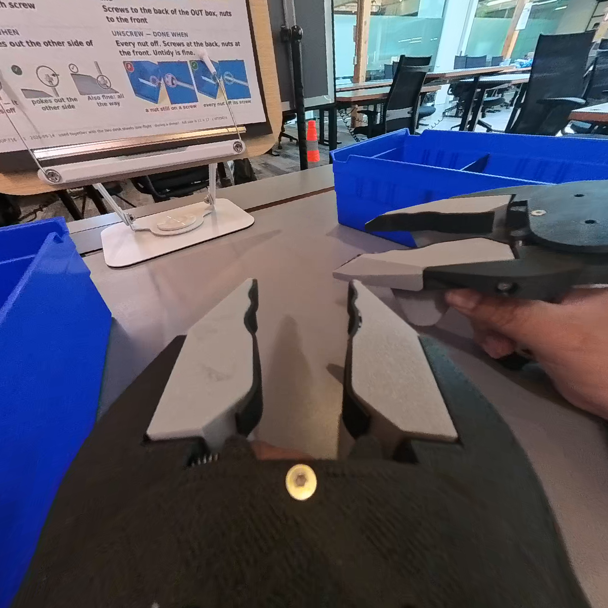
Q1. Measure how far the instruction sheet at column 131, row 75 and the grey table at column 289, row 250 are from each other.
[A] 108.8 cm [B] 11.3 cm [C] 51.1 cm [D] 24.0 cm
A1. [D]

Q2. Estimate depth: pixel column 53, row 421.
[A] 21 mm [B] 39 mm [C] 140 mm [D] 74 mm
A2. [C]

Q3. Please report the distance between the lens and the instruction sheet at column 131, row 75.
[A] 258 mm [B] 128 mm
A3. [A]

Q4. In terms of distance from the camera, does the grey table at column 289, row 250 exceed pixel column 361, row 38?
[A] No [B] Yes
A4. [A]

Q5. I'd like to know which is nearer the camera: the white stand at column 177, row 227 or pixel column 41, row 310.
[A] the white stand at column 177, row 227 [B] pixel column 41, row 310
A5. [B]

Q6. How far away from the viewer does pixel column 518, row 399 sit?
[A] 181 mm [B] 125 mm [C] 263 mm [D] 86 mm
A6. [A]

